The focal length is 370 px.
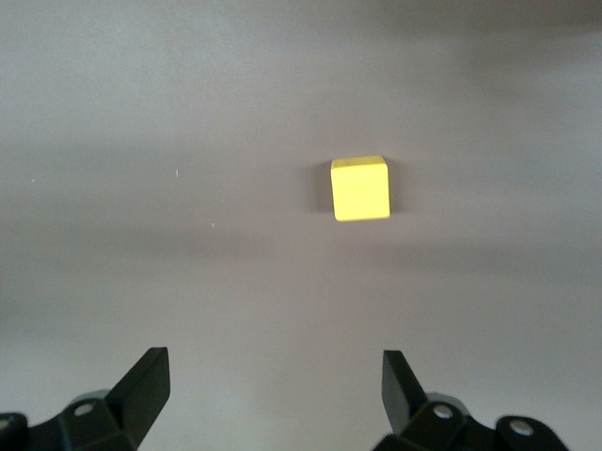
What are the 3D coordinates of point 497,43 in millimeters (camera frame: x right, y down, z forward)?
(171, -162, 317)

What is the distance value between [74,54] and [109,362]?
0.385 meters

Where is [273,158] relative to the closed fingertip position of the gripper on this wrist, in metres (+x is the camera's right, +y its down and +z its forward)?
(-0.020, -0.130, 0.210)

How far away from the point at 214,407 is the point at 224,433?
4.9 centimetres

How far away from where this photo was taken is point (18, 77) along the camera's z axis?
374 mm

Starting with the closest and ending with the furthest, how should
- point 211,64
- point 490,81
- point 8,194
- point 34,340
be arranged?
point 490,81
point 211,64
point 8,194
point 34,340

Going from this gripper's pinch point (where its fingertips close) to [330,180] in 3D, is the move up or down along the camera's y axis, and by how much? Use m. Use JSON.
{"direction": "up", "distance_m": 0.107}

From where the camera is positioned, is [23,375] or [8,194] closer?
[8,194]

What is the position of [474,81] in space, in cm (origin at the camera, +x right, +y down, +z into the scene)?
(15.6, -13.3, 32.9)

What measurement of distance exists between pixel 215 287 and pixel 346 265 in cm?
15.8

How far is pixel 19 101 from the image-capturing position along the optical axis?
38.3cm

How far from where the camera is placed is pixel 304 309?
1.416 feet

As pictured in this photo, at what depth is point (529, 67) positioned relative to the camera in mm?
321

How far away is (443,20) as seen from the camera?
0.316m

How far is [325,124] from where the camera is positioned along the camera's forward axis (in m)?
0.357

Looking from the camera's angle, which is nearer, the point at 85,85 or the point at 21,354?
the point at 85,85

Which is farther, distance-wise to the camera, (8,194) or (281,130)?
(8,194)

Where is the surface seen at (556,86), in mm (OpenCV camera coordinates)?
(227, -126, 324)

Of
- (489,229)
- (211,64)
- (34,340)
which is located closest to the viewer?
(211,64)

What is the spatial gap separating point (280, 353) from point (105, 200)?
0.277 m

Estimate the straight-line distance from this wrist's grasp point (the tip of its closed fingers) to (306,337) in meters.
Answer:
0.292

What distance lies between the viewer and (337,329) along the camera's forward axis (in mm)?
436

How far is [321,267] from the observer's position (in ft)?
1.345

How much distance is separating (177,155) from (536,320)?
17.09 inches

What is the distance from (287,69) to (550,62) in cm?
23.5

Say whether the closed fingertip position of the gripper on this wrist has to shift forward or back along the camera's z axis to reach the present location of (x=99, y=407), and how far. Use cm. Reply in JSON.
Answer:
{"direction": "back", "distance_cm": 5.7}

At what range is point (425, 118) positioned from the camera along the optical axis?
0.345 m
